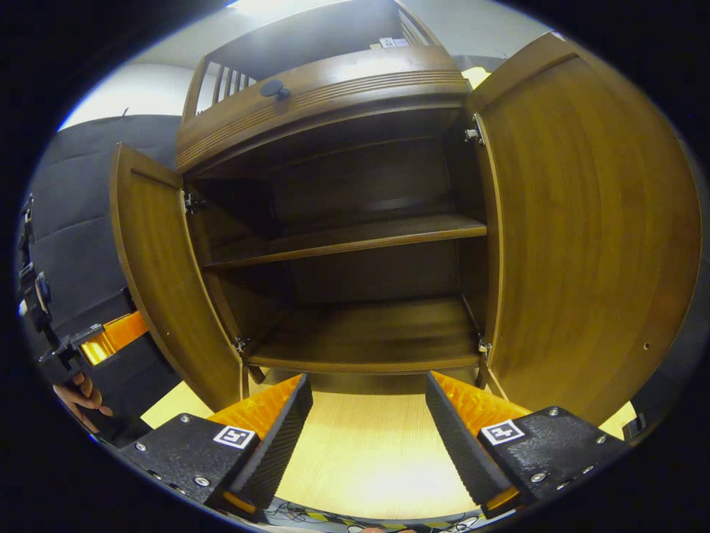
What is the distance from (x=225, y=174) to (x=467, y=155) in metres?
0.511

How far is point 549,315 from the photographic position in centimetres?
17.0

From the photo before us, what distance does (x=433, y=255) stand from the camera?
0.635 metres

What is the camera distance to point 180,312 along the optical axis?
353 millimetres

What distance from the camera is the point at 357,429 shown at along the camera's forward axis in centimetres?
37.1

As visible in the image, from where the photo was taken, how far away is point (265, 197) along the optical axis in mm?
638

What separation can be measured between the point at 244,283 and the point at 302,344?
0.224 meters

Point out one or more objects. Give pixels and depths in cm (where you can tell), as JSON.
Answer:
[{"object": "brown wooden shoe cabinet", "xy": [328, 92]}, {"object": "round knob", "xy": [274, 89]}, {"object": "bare bottom board", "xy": [364, 340], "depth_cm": 51.5}]

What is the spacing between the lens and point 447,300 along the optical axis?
0.625 meters

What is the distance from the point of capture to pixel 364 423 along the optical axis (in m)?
0.387

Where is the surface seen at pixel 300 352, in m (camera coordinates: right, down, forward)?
(-0.128, 0.225, 0.504)

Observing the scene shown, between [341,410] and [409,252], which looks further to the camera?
[409,252]

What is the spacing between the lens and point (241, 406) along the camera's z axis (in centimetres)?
9.4

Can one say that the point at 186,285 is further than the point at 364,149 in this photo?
No

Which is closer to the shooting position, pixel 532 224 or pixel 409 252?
pixel 532 224

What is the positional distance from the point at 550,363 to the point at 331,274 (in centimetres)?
61.8

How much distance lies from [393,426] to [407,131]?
68.3 centimetres

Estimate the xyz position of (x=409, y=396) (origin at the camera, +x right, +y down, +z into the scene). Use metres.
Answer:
(0.116, 0.323, 0.436)
